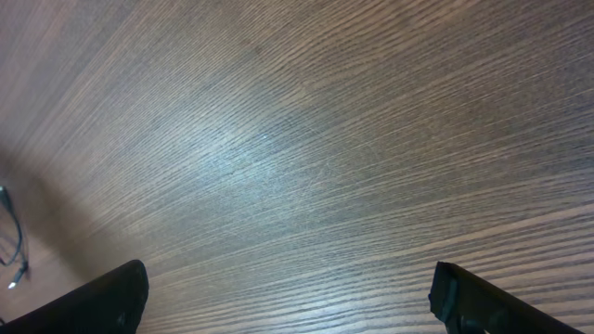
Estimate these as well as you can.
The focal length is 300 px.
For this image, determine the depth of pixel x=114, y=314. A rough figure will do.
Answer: The depth is 8 centimetres.
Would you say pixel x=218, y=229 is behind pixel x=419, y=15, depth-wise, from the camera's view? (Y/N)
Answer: Y
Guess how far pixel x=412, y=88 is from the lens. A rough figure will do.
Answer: The depth is 18 centimetres.
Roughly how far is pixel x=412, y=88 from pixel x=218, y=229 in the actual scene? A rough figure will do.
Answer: It's about 20 centimetres.
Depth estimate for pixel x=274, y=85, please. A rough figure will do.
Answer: Approximately 22 centimetres.
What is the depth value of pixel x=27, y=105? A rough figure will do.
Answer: Estimated at 38 centimetres.
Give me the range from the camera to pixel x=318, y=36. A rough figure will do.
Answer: The camera is 20 centimetres from pixel x=318, y=36.
